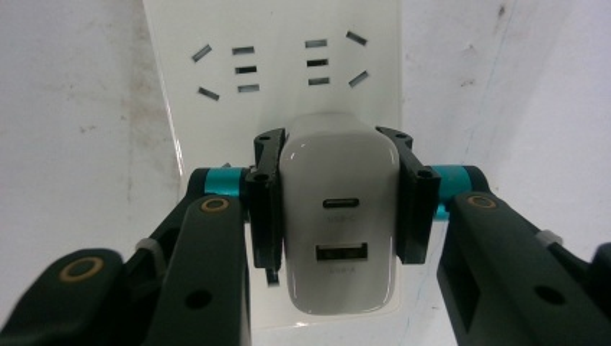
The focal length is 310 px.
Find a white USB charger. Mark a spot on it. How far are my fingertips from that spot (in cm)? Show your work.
Where the fingertips would meet: at (329, 196), depth ≈ 11.2 cm
White USB charger: at (339, 216), depth ≈ 8.7 cm
Ahead = object depth - fingertip depth = 8.7 - 11.2 = -2.5 cm
Right of the fingertips ≈ 0.1 cm
Down from the fingertips ≈ 0.4 cm
Distance = sqrt(ahead^2 + right^2 + down^2) = sqrt((-2.5)^2 + 0.1^2 + 0.4^2) = 2.5 cm
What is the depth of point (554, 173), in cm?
16.0
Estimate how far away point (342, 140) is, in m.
0.083
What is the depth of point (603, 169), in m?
0.160
